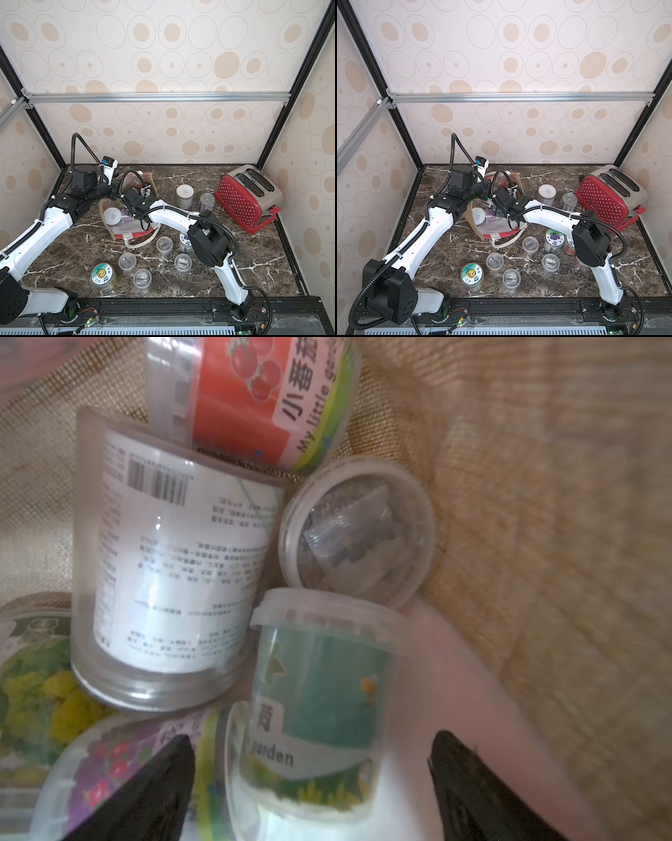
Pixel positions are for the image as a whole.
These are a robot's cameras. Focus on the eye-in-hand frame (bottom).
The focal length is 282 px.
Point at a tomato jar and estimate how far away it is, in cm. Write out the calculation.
Pixel: (256, 393)
Edges: (147, 405), (353, 405)
Apparent span = 353 - 147 = 206 px
Real span ~ 7.6 cm
Depth = focal length * real span / apparent span = 282 * 7.6 / 206 = 10.4 cm
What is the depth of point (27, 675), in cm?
12.1
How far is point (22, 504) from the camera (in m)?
0.139
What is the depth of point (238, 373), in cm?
9.4
